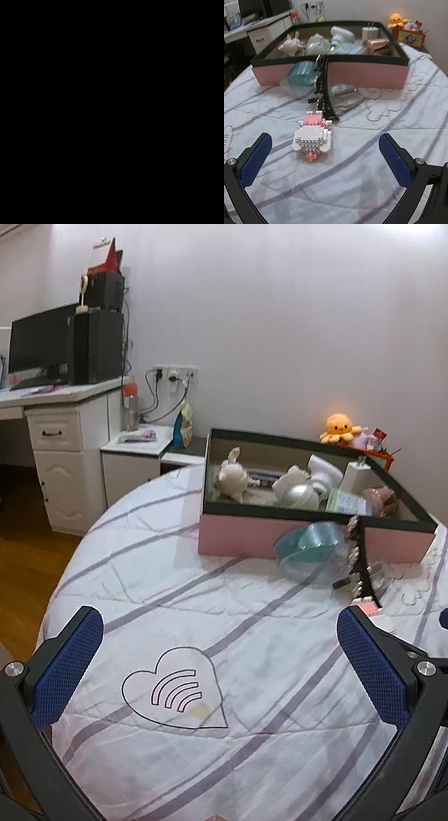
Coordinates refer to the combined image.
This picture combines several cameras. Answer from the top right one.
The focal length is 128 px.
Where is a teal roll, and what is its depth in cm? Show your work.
Location: (301, 74)
Endpoints: (302, 86), (303, 61)
Span in the image = √((303 - 302)² + (86 - 61)²) = 25 px
Real span ≈ 3.9 cm
Distance = focal length × real span / span in the image = 128 × 3.9 / 25 = 20.0 cm
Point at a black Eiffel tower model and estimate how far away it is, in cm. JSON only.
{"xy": [325, 89], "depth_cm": 16.9}
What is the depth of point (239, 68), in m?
1.693
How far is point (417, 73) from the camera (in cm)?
21.1
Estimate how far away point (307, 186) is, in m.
0.111
